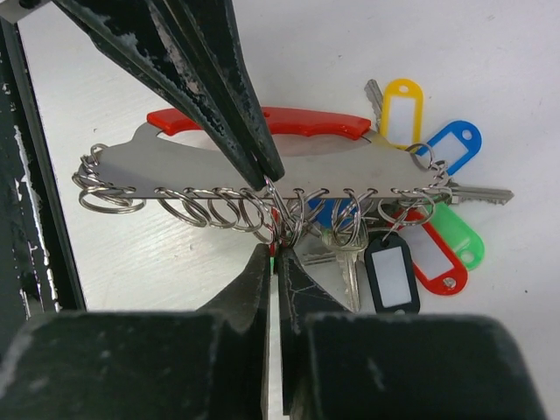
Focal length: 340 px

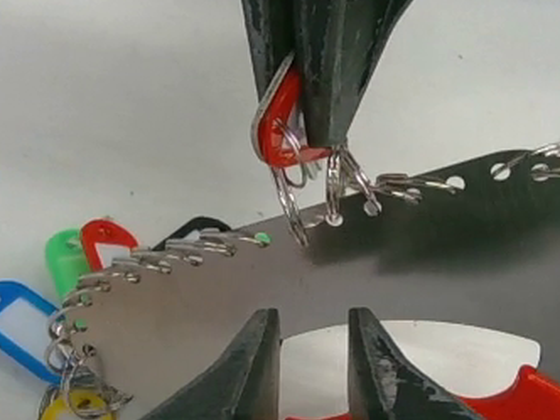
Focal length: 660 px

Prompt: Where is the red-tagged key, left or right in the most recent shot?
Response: left

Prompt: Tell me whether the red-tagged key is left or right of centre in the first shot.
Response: right

